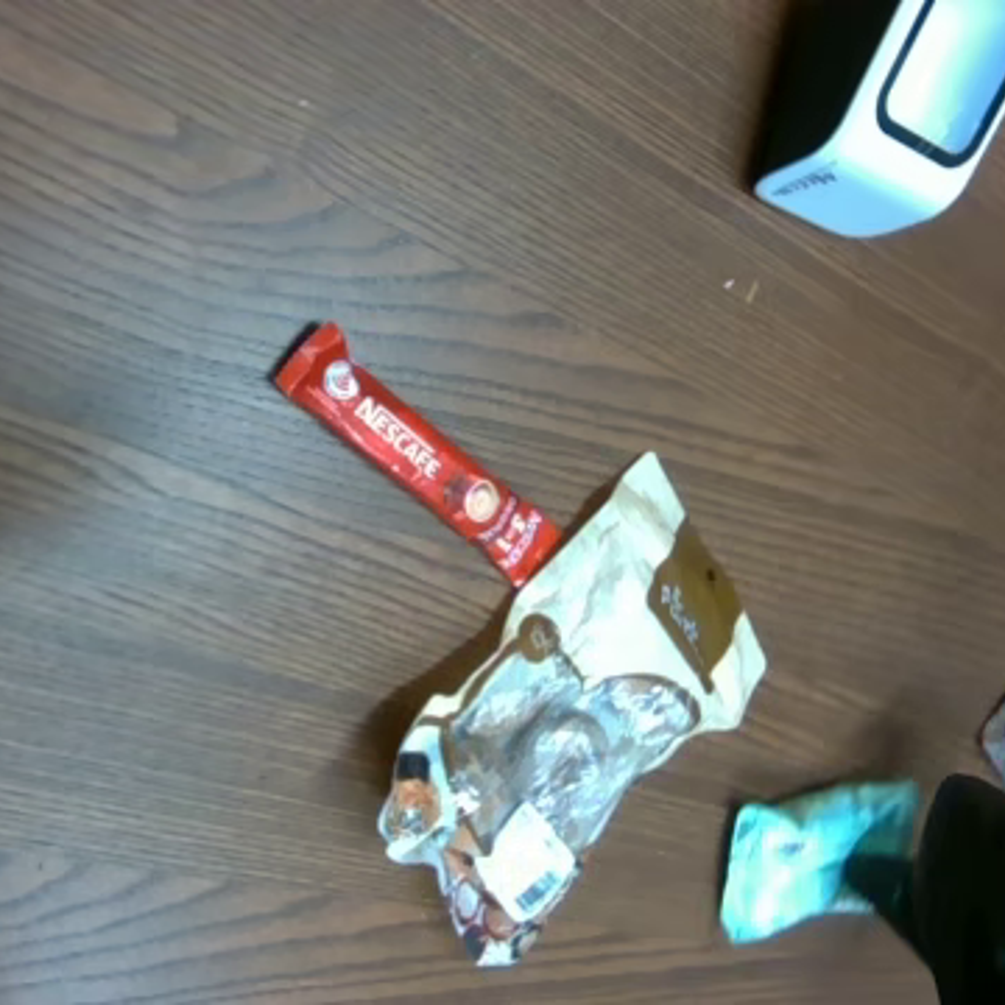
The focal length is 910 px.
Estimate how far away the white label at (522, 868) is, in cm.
41.3
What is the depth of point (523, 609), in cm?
42.3
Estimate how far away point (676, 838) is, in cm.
49.8
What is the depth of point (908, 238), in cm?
51.6
